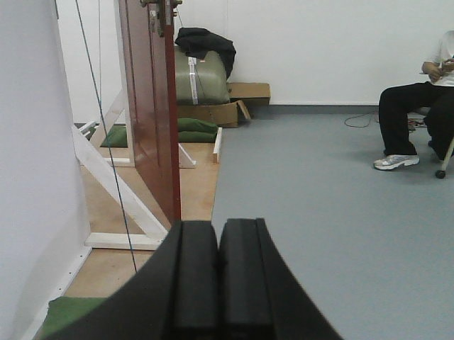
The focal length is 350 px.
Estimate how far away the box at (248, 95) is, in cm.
365.9
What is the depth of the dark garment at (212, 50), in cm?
344.4
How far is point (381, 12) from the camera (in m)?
3.438
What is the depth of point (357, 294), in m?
1.354
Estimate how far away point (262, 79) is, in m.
3.782
